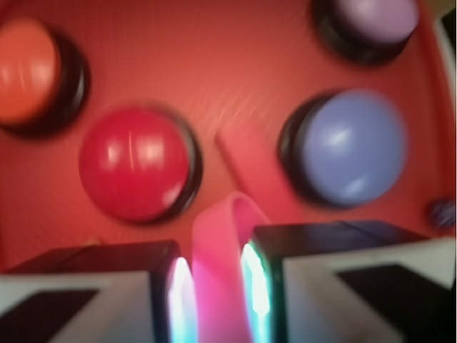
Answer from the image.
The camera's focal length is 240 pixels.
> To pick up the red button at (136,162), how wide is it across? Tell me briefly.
Approximately 72 mm.
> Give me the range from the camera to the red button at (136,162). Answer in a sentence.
Its depth is about 144 mm.
